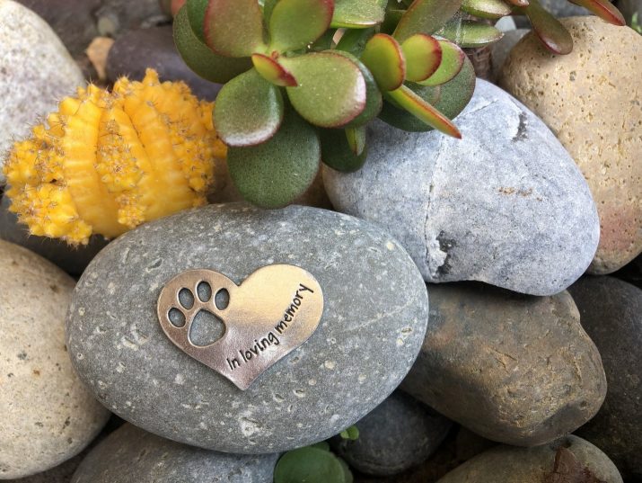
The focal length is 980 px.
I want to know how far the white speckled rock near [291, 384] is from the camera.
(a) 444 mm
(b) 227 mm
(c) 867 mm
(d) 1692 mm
b
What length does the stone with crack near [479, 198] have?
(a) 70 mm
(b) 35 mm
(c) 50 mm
a
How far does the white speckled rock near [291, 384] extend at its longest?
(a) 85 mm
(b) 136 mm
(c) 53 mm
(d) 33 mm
a
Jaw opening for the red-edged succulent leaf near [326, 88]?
16 mm
